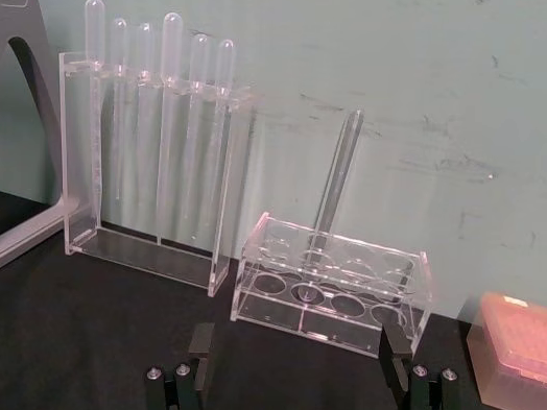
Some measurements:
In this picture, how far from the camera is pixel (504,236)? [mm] About 369 millimeters
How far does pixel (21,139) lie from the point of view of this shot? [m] About 0.461 meters
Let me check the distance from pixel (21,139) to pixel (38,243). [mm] About 135 millimeters
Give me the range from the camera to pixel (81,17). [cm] About 39.1 centimeters
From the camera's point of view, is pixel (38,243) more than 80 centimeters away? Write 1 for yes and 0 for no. 0
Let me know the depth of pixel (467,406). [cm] About 31.5 centimeters
